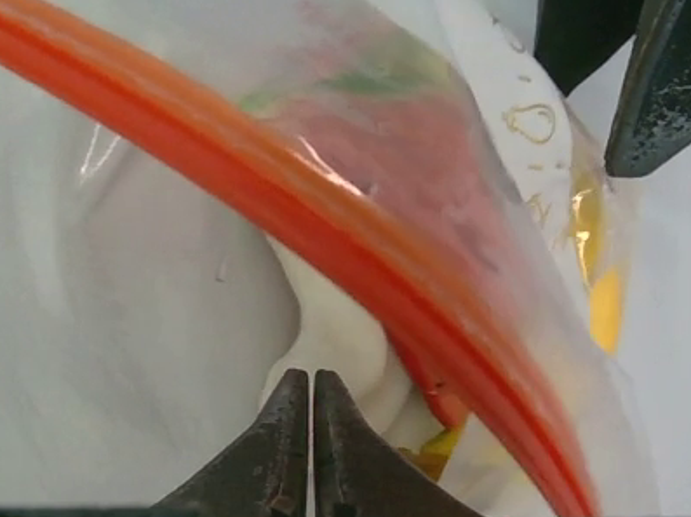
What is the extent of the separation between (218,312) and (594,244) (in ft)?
0.425

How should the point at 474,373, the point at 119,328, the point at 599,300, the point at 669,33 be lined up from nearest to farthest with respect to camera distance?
the point at 474,373 → the point at 669,33 → the point at 119,328 → the point at 599,300

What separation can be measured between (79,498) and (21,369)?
0.128ft

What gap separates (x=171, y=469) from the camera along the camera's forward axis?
199mm

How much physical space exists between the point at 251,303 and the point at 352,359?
0.040 m

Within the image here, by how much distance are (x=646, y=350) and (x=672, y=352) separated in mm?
40

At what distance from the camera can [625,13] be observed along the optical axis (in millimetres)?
252

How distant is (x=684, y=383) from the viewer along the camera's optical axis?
463 mm

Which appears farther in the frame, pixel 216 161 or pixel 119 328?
pixel 119 328

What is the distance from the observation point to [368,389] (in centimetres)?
21.6

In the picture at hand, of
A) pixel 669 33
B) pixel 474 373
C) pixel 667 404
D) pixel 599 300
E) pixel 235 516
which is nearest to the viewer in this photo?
pixel 235 516

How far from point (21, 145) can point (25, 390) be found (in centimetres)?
6.5

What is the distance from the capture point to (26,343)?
0.174 metres

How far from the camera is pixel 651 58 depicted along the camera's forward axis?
0.560 ft

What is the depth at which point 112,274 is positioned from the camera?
19.2 cm

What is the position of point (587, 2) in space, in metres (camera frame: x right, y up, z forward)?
(0.085, 0.090, 0.250)

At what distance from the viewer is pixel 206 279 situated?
21.3cm

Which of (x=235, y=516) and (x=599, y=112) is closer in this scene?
(x=235, y=516)

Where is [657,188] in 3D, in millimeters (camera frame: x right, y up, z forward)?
(201, 44, 450)

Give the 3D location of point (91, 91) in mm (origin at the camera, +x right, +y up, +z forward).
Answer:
(-33, 22, 88)

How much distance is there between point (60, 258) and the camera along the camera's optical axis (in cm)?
18.2

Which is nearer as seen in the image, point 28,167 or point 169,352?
point 28,167

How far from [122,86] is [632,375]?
1.278 ft
